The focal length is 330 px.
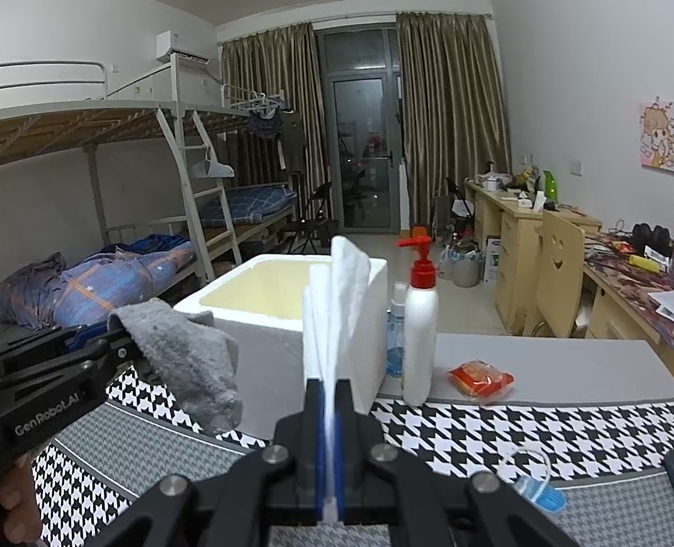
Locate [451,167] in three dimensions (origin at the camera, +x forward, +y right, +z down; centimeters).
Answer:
(343.2, 127.5, -120.4)

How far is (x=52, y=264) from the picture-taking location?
1.521 meters

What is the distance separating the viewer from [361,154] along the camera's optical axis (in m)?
3.781

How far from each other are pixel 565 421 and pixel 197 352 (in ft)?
1.327

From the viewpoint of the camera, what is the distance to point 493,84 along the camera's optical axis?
9.688ft

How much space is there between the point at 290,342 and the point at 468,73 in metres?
3.876

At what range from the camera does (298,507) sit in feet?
0.184

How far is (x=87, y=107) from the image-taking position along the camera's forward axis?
105.6 cm

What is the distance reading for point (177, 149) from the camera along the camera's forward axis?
162.7cm

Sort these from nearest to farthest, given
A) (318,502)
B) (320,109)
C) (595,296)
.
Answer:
(318,502) → (595,296) → (320,109)

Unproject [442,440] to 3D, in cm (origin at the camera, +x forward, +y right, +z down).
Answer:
(31.4, 11.7, 17.9)

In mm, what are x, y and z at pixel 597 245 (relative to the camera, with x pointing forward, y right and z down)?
(945, 962, -128)

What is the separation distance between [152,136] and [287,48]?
1.928 m

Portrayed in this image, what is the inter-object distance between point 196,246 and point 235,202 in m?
1.588

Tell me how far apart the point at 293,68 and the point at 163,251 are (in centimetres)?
284.8

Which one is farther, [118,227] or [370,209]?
[370,209]

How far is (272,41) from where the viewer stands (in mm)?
3261

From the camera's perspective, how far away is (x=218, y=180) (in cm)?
203.2

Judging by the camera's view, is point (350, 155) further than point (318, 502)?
Yes

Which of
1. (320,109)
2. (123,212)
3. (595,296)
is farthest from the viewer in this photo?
(320,109)

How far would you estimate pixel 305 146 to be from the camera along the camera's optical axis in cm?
363.5

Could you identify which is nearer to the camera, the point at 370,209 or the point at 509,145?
the point at 509,145

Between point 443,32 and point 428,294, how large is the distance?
3.906m
